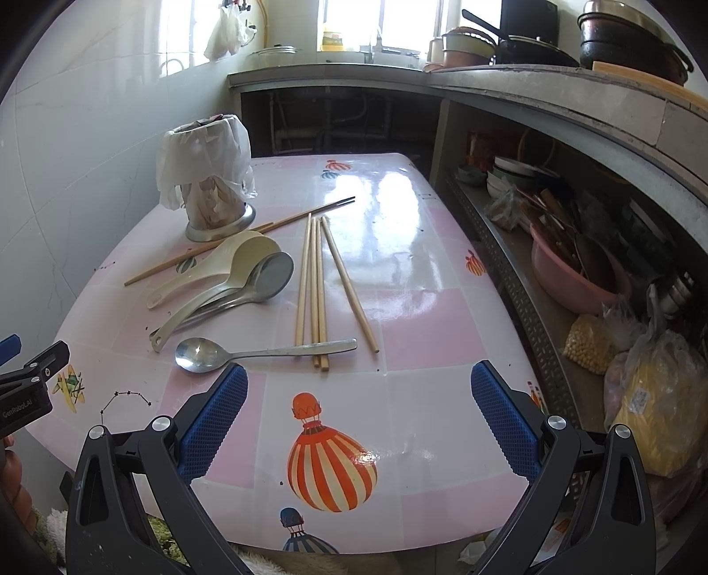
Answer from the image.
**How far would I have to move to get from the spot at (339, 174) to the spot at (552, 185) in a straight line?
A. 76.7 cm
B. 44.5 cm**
A

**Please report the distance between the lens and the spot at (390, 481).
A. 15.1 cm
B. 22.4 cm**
A

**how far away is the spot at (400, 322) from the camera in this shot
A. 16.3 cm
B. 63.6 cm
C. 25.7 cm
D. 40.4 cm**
C

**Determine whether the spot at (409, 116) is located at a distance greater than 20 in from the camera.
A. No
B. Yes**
B

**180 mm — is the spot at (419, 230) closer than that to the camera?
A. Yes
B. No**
B

